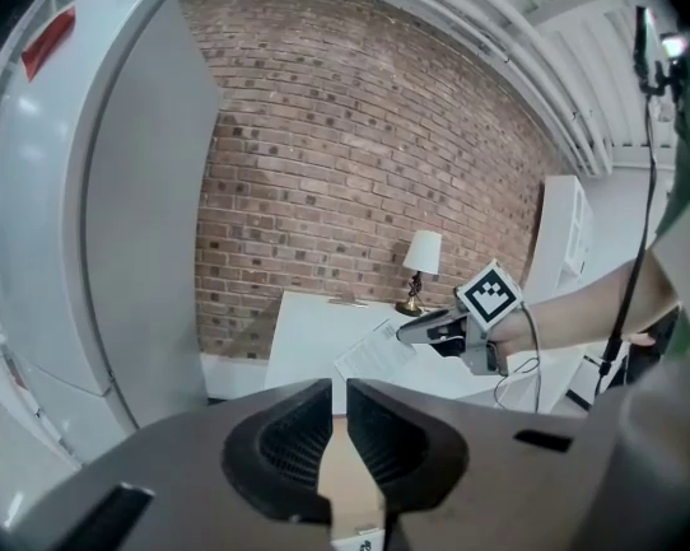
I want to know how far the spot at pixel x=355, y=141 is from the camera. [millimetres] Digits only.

740

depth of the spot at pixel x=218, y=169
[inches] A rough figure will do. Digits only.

25

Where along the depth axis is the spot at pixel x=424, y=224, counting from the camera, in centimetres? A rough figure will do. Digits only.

92

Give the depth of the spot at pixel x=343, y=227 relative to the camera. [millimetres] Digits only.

824

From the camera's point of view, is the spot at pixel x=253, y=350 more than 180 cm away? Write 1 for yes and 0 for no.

0

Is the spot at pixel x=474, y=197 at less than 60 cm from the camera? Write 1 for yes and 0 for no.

0

